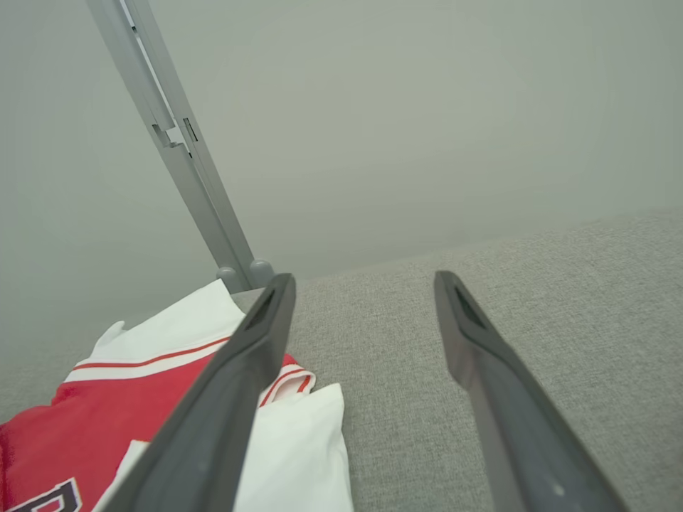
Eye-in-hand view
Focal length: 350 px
In camera coordinates, point (x=97, y=313) has a depth of 72.7 centimetres.
Seen from the camera, point (x=555, y=161) lies at a depth of 56.1 centimetres.
The real-world distance between point (x=97, y=313) and point (x=285, y=126) is approximately 56.1 centimetres.
Measured from the camera, point (x=325, y=417) is 19.2 centimetres away.
Taking depth into account, point (x=530, y=251) and point (x=408, y=299) are 12.3 centimetres apart.
